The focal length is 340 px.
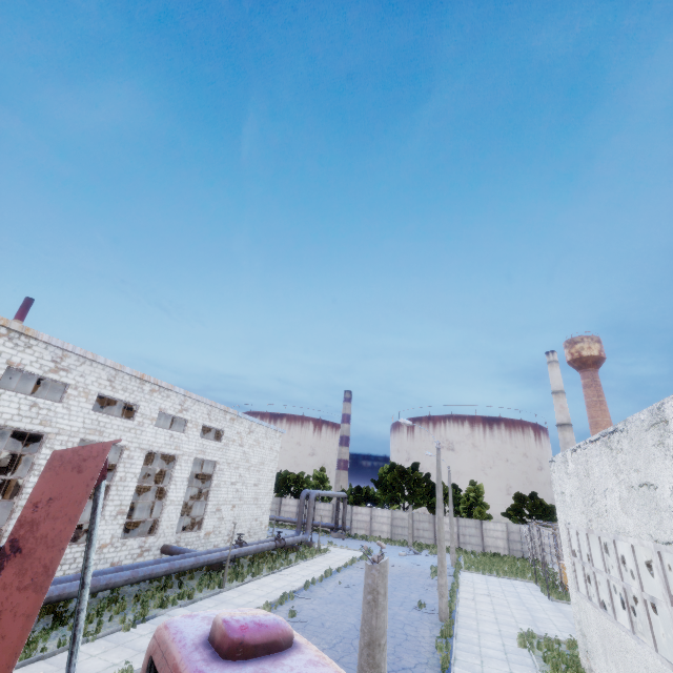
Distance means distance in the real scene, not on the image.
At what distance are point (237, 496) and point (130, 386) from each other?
15178mm

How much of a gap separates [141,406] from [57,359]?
5.84 meters

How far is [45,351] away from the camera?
55.3 feet

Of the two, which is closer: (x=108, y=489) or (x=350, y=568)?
(x=108, y=489)

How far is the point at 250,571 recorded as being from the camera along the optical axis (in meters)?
23.0

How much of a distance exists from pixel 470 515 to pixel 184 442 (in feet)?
136

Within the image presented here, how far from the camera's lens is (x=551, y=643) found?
52.2 feet

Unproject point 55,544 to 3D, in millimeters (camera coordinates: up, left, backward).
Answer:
(-1514, 2051, -2453)

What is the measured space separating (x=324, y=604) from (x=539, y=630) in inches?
442

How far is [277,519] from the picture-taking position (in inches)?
1927

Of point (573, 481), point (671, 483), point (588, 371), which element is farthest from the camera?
point (588, 371)

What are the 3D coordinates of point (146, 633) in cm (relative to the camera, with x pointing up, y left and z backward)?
(-1141, 729, -1292)

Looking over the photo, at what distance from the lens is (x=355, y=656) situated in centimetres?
1273

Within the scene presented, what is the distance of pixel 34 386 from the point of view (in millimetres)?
27000

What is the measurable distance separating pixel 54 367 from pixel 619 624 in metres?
24.9

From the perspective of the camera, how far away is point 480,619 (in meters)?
18.1

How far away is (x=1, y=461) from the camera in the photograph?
1694 inches

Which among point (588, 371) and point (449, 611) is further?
point (588, 371)

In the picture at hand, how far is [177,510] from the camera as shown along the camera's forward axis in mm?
24000

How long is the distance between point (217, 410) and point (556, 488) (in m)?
24.1

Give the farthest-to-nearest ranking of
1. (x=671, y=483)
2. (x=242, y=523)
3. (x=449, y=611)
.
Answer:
(x=242, y=523) → (x=449, y=611) → (x=671, y=483)

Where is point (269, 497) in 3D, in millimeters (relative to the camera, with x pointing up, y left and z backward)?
(-17029, 7045, -35500)

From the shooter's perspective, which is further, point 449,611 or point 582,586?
point 449,611
